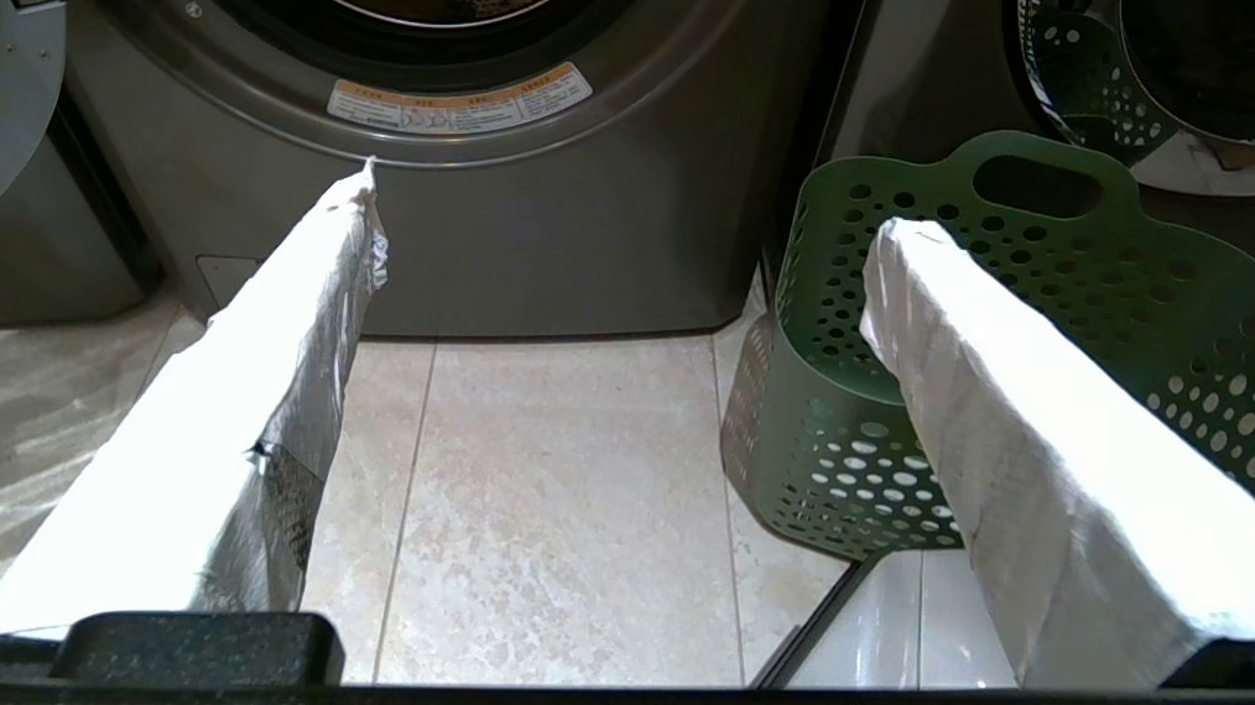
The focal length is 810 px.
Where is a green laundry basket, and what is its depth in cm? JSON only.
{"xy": [1176, 311], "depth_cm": 70.8}
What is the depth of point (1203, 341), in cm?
68.7
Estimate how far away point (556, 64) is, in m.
0.734
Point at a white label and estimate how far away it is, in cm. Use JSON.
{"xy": [478, 113], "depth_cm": 75.9}
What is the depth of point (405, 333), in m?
0.974
